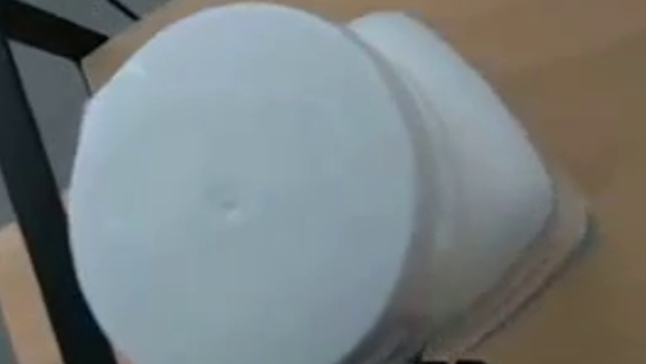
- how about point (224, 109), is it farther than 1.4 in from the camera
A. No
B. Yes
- B
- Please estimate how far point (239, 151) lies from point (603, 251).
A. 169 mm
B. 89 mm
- B
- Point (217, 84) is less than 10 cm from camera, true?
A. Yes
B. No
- A
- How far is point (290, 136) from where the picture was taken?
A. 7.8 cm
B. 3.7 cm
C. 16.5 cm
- A
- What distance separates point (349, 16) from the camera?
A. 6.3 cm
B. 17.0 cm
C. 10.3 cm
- B
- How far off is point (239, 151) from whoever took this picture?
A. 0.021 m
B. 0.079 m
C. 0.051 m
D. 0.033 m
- B
